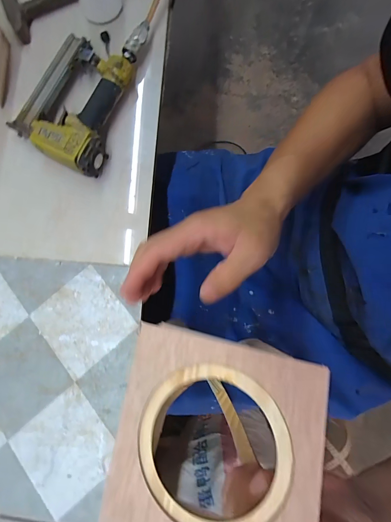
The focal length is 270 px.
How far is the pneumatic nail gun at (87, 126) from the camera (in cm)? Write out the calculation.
Endpoints: (146, 18), (71, 168)
Actual size ~ 24.5 cm
Apparent size = sqrt((146 - 71)**2 + (168 - 18)**2) = 168 px
Depth = focal length * actual size / apparent size = 270 * 24.5 / 168 = 39.4 cm
